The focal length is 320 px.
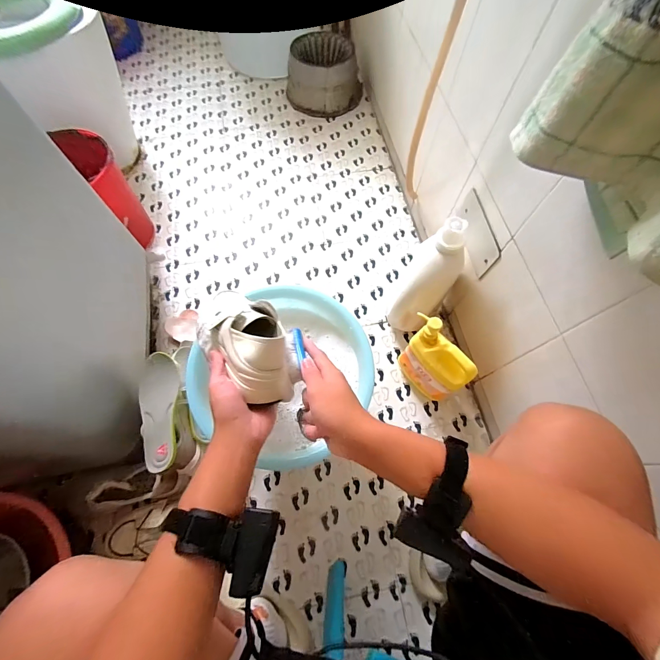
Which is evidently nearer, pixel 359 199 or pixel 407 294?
pixel 407 294

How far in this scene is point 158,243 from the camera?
3.344 feet

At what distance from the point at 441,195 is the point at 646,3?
0.60 m

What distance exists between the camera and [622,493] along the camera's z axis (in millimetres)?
306

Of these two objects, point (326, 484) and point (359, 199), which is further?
point (359, 199)

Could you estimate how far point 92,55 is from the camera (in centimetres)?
87.0

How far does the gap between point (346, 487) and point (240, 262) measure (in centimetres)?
71.6

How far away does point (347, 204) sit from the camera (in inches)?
43.36

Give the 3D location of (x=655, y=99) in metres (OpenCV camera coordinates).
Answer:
(0.279, -0.197, 0.271)

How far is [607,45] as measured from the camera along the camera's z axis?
0.27m

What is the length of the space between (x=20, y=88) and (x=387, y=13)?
1.03 metres

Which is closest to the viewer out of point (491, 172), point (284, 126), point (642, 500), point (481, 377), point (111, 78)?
point (642, 500)

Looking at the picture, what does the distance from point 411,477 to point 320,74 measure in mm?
1310

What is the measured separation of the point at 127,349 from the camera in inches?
26.71

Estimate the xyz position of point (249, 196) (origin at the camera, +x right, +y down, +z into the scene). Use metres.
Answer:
(-0.276, -0.456, 1.085)

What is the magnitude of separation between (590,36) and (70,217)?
772 millimetres

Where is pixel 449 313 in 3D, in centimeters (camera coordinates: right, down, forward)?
(34.2, -4.8, 90.7)

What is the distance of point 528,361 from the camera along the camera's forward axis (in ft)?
2.31

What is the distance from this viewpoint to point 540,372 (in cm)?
69.5

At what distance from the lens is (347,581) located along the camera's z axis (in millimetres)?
678

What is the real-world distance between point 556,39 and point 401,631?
1.06 m

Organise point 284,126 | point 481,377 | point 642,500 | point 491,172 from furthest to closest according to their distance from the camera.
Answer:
1. point 284,126
2. point 481,377
3. point 491,172
4. point 642,500

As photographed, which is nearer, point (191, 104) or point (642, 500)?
point (642, 500)
